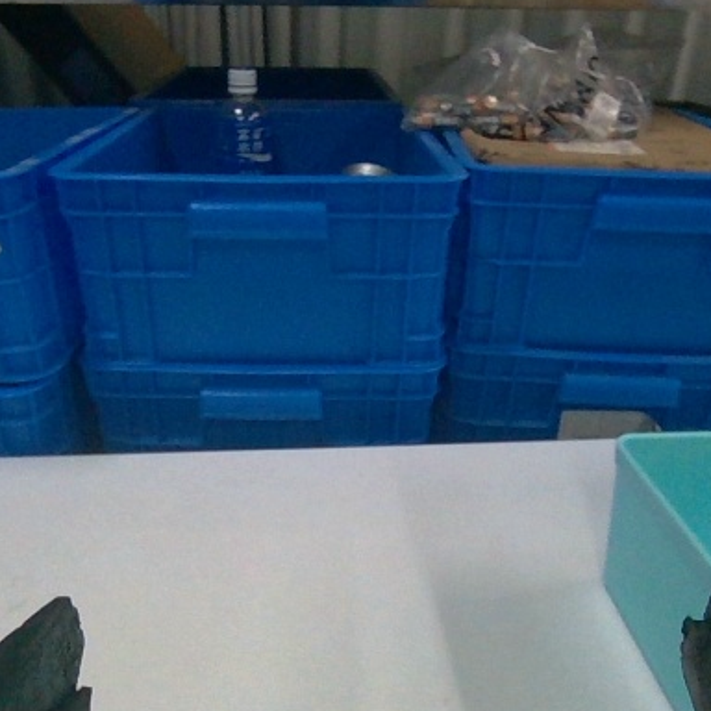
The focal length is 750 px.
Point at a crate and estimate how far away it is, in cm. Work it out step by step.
Pixel: (308, 263)
Endpoints: (73, 234), (447, 234)
Size in the image = 447 - 73 = 374 px
Actual size ≈ 28.6 cm
Depth = focal length · actual size / size in the image = 750 · 28.6 / 374 = 57.4 cm
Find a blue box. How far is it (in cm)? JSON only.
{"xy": [604, 261], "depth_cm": 62.2}
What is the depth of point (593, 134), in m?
0.763
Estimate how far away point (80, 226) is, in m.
0.565
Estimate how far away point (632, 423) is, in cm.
69.2
